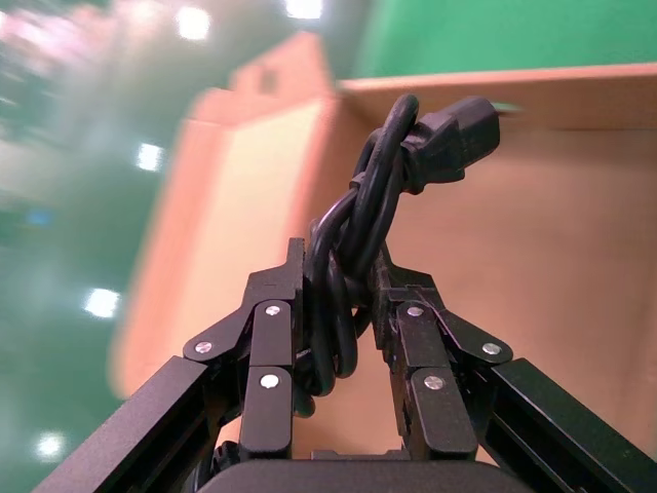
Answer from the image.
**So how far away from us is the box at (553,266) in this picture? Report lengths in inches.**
Approximately 9.6 in.

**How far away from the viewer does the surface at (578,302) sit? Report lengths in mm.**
I'd estimate 236 mm.

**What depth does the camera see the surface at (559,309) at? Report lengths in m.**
Roughly 0.239 m from the viewpoint.

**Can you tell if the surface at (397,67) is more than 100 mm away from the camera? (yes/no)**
Yes.

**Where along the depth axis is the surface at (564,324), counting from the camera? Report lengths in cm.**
I'd estimate 23.7 cm.

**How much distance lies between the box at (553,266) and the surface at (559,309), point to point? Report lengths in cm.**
Around 2.3 cm.

